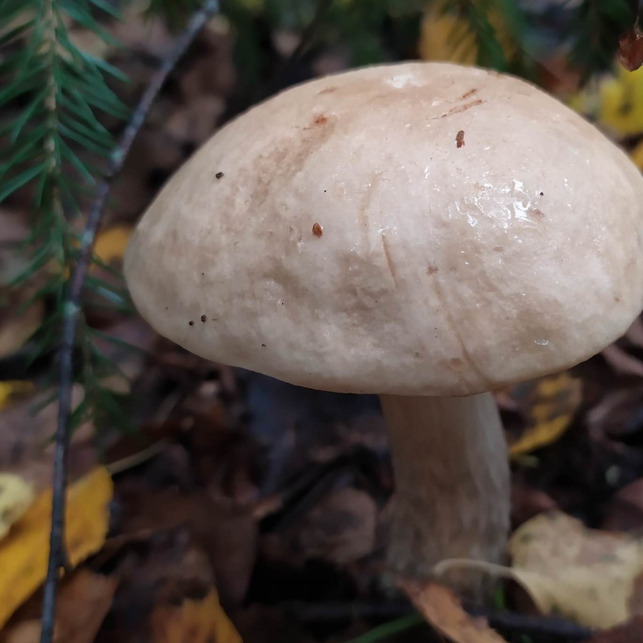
> depth from camera for the conifer twig located at (141,113)
Roughly is fine.
About 16 cm
> the mushroom, width
Roughly is fine.
About 8 cm
> How far does the camera sit from the mushroom? Roughly is fine.
About 13 cm
